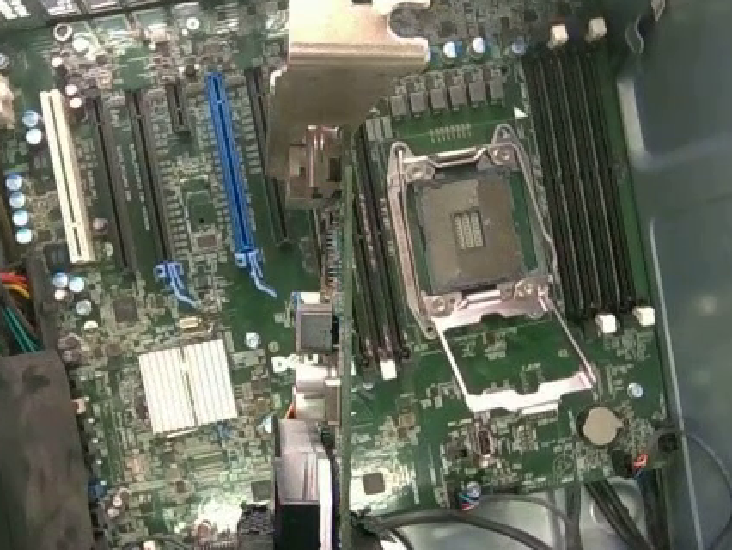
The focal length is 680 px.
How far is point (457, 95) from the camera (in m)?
0.347
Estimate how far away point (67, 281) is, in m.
0.342
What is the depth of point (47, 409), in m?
0.292
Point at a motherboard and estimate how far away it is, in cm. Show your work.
Location: (179, 263)
Edge pixels: (45, 287), (628, 179)
Size in pixels = √((628 - 45)² + (287 - 179)²) = 593 px
Real size ≈ 30.8 cm
Depth = focal length × real size / size in pixels = 680 × 30.8 / 593 = 35.3 cm
